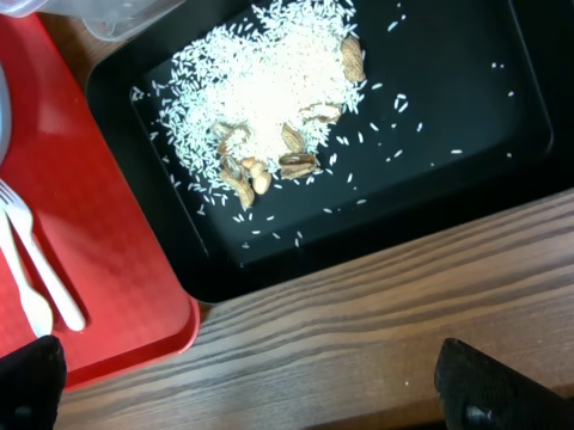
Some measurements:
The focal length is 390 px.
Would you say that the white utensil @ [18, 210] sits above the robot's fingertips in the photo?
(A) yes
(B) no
(A) yes
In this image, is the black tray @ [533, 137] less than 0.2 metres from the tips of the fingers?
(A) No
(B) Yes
(A) No
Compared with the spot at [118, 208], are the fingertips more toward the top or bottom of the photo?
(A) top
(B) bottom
(B) bottom
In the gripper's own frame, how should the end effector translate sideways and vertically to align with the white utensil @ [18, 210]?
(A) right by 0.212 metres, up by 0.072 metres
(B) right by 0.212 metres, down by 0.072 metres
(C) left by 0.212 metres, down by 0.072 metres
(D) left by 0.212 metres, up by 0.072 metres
(C) left by 0.212 metres, down by 0.072 metres
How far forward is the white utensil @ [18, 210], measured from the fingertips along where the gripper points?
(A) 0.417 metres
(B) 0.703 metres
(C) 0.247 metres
(C) 0.247 metres
